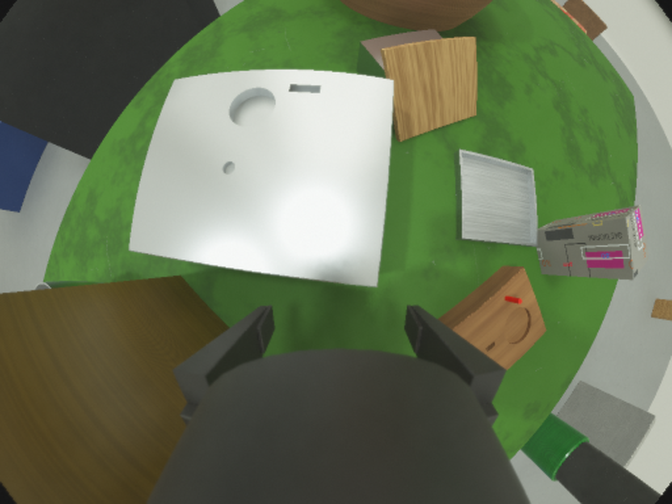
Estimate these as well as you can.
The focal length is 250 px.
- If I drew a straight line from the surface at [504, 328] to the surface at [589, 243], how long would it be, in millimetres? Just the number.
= 99
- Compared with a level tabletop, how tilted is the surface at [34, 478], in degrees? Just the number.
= 90
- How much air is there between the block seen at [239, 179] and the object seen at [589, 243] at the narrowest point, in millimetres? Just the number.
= 165
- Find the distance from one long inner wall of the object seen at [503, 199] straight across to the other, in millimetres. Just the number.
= 70
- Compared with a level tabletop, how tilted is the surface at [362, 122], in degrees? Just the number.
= 0
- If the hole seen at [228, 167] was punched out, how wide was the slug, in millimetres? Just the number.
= 7
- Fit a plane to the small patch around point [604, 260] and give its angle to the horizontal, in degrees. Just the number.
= 90
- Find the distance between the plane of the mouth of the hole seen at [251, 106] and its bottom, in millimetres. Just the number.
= 8
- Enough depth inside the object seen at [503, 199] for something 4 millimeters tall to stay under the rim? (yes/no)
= yes
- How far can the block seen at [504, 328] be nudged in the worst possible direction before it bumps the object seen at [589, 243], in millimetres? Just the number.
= 41
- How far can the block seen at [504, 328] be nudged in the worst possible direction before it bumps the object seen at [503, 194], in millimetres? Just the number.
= 20
